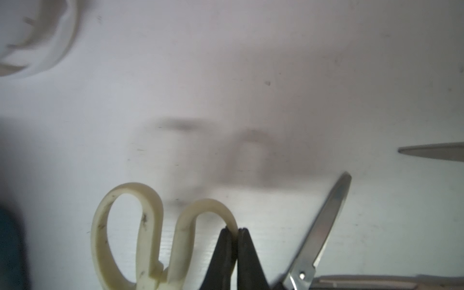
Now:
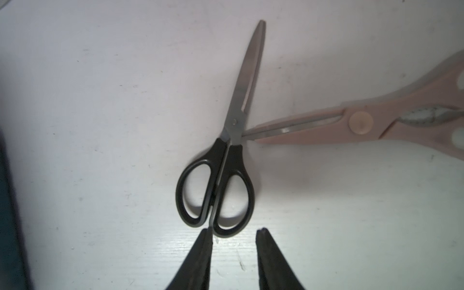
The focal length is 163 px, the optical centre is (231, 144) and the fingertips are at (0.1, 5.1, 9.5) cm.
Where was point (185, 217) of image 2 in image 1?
out of view
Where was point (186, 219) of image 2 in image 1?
out of view
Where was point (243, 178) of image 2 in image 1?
out of view
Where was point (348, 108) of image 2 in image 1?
[421, 284]
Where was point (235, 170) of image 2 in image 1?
out of view
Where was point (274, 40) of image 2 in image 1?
[355, 196]
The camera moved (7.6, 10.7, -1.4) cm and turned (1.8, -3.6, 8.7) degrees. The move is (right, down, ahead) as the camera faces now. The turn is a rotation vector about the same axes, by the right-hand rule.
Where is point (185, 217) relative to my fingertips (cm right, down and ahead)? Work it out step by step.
Match in image 1: out of view, so can't triangulate
Depth by eye ~ 13.9 cm
Right of the camera ~ -3.9 cm
Down from the camera ~ 5.9 cm
Offset = (right, down, depth) - fingertips = (-3.9, 5.9, 13.9) - (0.1, 5.1, 9.5) = (-4.0, 0.8, 4.4) cm
Between the fingers? no
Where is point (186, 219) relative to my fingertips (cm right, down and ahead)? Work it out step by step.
Match in image 1: out of view, so can't triangulate
Depth by eye ~ 13.8 cm
Right of the camera ~ -3.8 cm
Down from the camera ~ 5.9 cm
Offset = (right, down, depth) - fingertips = (-3.8, 5.9, 13.8) - (0.1, 5.1, 9.5) = (-3.9, 0.8, 4.3) cm
Between the fingers? no
